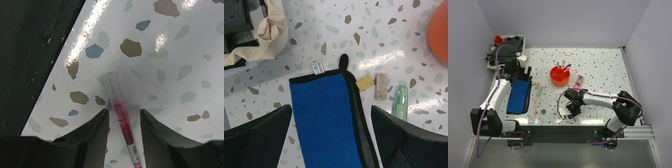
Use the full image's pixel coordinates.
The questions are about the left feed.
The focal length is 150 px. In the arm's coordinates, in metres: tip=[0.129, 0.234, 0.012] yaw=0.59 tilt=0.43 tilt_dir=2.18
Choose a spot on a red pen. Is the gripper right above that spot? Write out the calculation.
Red pen: at (115, 91)
Where the gripper would land: (124, 111)
Gap right in the picture ~ -0.008 m
Gap up in the picture ~ 0.019 m
Picture right, in the arm's axes = (cos(yaw), sin(yaw)) = (cos(0.59), sin(0.59)) = (0.831, 0.556)
Picture up, in the arm's axes = (-sin(yaw), cos(yaw)) = (-0.556, 0.831)
Move = gap right * picture right + gap up * picture up = -0.008 * (0.831, 0.556) + 0.019 * (-0.556, 0.831) = (-0.017, 0.011) m
Goal = tip + move = (0.129, 0.234) + (-0.017, 0.011) = (0.112, 0.245) m
Distance to move = sqrt((-0.017)**2 + 0.011**2) = 0.02025 m
Lined up (within 0.02 m)? 0.02025 >= 0.02, so no
